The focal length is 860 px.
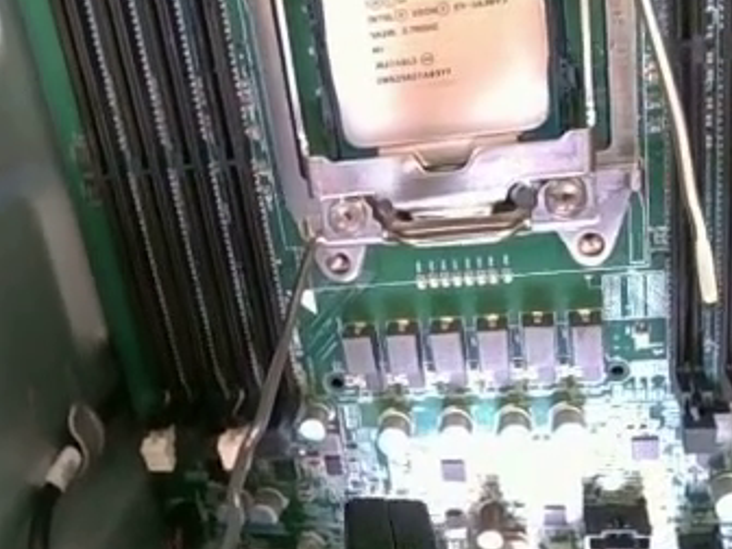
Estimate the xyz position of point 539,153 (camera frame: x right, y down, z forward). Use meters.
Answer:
(0.035, -0.024, 0.175)

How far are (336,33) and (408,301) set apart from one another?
0.064 meters

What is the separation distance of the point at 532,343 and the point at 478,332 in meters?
0.012

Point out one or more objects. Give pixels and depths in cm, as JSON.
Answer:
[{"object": "cpu", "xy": [436, 33], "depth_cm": 17.0}]

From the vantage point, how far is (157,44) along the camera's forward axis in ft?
0.599

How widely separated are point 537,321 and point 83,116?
112 mm

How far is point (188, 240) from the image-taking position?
0.671 ft

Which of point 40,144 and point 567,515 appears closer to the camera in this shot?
point 40,144

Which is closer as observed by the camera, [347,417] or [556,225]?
[556,225]

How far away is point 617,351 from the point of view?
19.9 centimetres

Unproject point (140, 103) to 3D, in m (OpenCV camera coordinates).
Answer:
(-0.050, -0.038, 0.189)

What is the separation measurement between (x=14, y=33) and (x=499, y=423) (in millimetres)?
143

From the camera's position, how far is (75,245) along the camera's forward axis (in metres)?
0.210

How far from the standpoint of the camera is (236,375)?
21.4 centimetres

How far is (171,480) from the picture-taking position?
0.774 ft

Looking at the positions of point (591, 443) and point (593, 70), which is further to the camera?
point (591, 443)

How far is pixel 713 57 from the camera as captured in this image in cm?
16.9

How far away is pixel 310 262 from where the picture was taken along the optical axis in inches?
7.66
